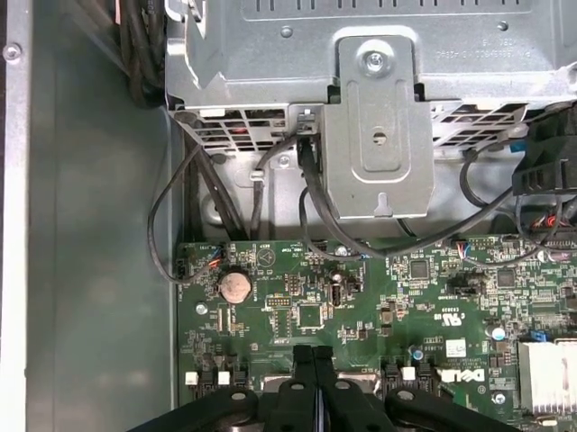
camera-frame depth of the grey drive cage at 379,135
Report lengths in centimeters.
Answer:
16.1 centimeters
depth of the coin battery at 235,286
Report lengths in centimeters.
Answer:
23.4 centimeters
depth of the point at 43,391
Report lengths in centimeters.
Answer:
11.2 centimeters
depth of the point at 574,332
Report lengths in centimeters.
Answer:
23.5 centimeters
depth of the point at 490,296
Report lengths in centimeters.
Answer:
23.8 centimeters
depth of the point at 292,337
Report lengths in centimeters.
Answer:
23.8 centimeters
